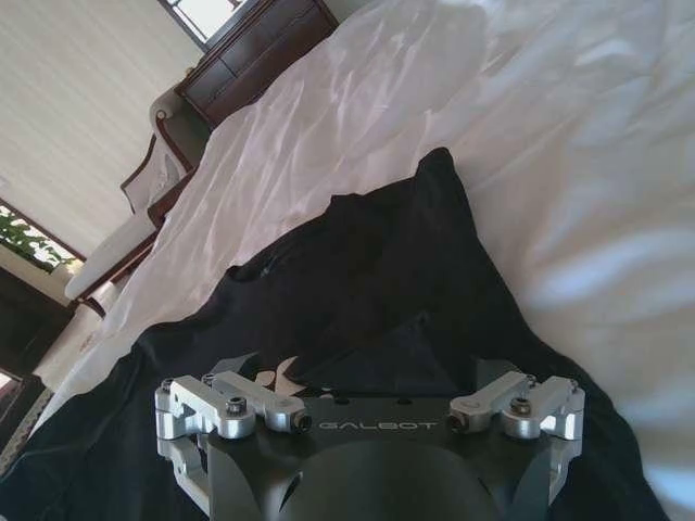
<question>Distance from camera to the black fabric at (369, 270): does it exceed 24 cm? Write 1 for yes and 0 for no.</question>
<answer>1</answer>
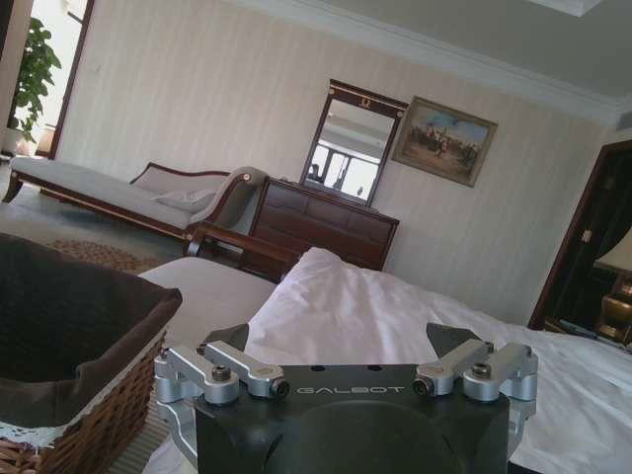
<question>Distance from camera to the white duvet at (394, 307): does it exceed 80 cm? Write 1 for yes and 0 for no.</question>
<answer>1</answer>
